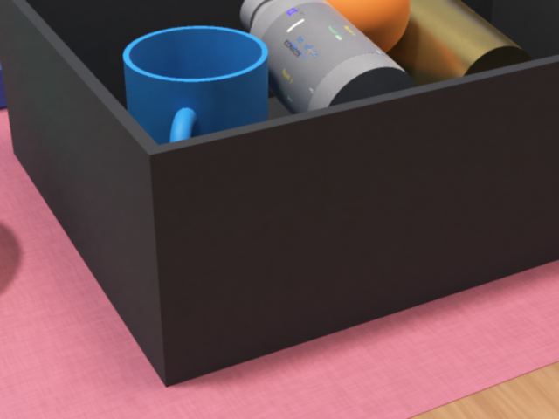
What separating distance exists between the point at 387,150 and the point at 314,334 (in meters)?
0.10

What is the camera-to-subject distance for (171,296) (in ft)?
1.50

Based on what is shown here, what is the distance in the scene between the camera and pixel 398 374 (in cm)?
48.7

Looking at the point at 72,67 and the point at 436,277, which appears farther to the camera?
the point at 436,277

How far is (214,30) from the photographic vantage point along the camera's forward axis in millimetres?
580

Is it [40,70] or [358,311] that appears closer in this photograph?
[358,311]

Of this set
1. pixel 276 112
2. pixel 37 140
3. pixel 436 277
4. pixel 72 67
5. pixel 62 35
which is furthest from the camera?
pixel 276 112

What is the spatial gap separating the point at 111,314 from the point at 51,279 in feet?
0.16

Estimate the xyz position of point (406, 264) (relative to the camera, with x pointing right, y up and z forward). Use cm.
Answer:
(6.3, -2.7, 51.6)

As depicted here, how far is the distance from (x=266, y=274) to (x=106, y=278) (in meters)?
0.10

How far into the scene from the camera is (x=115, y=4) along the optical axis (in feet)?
2.15

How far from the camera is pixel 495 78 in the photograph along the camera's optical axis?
1.595 feet

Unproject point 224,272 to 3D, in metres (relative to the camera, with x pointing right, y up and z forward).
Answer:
(-0.024, -0.028, 0.464)

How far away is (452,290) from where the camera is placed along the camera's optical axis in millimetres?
541

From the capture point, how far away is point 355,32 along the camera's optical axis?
1.854ft

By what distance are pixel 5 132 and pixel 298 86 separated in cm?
24.4

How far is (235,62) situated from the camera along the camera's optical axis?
0.58 meters
